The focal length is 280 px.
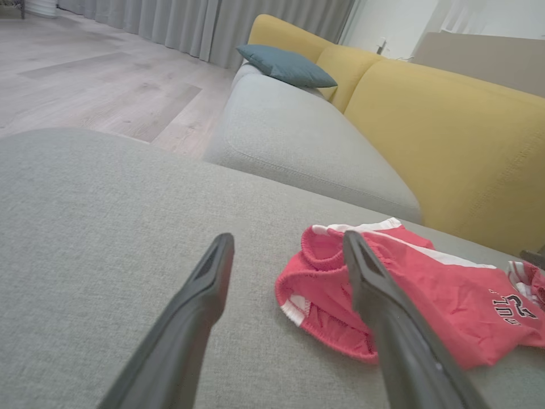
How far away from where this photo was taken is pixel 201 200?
31.6cm

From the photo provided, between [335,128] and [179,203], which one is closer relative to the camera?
[179,203]

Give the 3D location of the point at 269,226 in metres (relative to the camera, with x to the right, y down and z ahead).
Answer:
(-0.003, 0.024, 0.310)

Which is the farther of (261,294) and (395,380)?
(261,294)

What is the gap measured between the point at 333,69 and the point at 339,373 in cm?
212.7

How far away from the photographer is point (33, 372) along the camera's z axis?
14.1 centimetres

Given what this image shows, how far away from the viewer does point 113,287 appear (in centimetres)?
19.5

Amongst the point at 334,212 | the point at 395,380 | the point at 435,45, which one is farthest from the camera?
the point at 435,45

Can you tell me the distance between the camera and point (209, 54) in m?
3.348

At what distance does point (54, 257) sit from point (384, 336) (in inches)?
8.98

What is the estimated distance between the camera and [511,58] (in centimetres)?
97.9

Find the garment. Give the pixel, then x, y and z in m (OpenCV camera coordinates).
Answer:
(434, 289), at (0.160, 0.084, 0.261)

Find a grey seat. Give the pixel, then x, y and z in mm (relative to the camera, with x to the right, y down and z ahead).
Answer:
(298, 142), at (63, -149, 676)

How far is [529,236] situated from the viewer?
2.118ft

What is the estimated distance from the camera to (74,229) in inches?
8.98

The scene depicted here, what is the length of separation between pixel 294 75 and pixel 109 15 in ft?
9.349

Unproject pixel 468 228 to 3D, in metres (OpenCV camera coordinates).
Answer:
(0.478, 0.057, 0.645)

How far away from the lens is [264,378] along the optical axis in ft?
0.569

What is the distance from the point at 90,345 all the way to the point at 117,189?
0.557 feet
